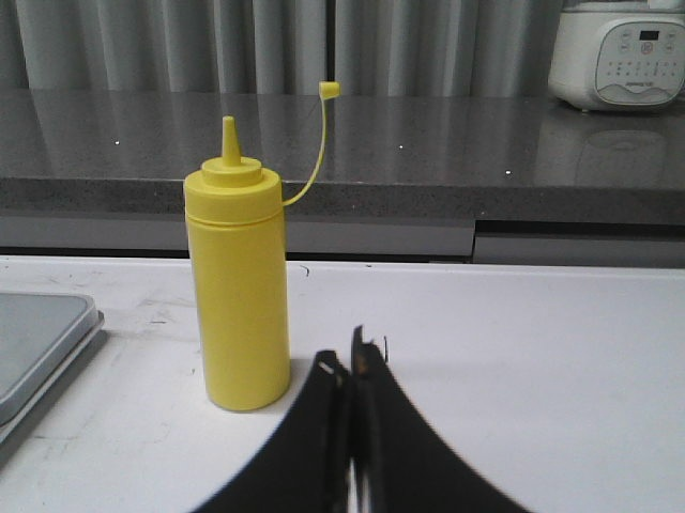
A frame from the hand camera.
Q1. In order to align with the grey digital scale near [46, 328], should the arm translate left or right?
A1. Left!

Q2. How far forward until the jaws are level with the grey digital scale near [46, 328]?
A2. Approx. 0.258 m.

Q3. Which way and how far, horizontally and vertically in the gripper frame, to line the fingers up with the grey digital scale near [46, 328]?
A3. Left: 0.229 m, down: 0.132 m.

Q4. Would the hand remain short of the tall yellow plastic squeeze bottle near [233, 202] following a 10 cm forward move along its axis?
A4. Yes

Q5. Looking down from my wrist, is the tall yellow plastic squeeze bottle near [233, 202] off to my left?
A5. Yes

